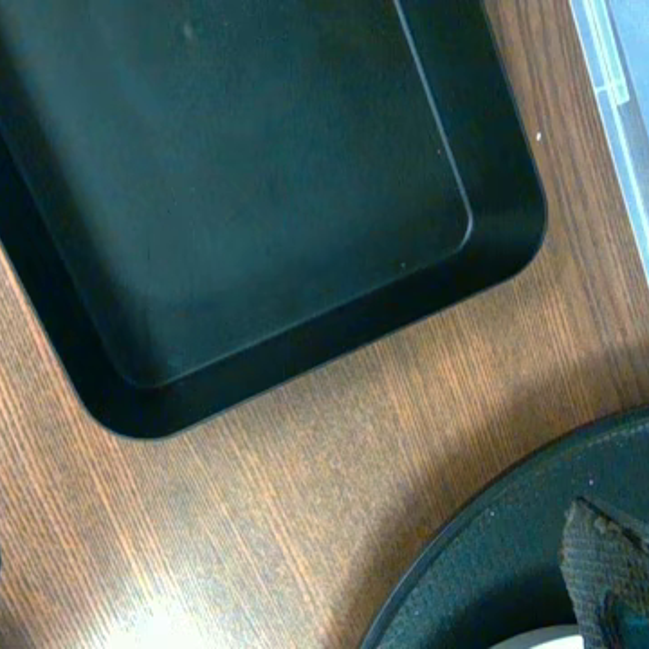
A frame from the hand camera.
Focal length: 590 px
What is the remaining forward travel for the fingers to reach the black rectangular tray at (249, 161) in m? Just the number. 0.175
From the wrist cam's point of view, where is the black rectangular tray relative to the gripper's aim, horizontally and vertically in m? left: 0.015; up: 0.027
